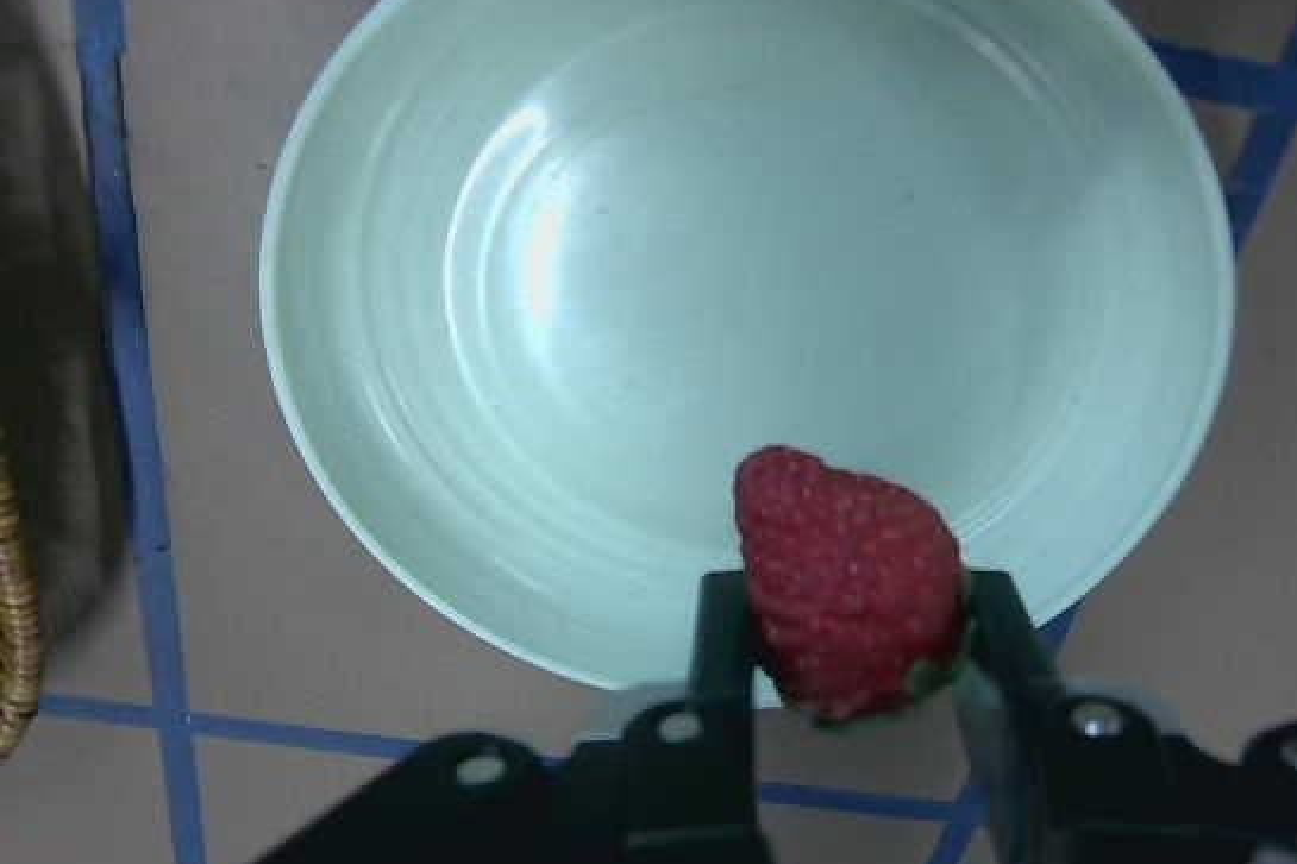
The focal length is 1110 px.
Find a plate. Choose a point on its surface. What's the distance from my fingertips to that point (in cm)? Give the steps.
Where the fingertips would meet: pixel (860, 633), depth ≈ 15.9 cm
Plate: pixel (429, 105), depth ≈ 21.1 cm
Forward = object depth − fingertip depth = 21.1 − 15.9 = 5.2 cm
Right of the fingertips ≈ -7.8 cm
Down from the fingertips ≈ -8.7 cm
Straight-line distance = √(forward² + right² + down²) = √(5.2² + (-7.8)² + (-8.7)²) = 12.8 cm
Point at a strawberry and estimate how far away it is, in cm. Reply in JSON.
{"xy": [846, 567], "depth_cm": 14.9}
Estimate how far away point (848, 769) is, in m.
0.33
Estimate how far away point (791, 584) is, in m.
0.15
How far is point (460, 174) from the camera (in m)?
0.22
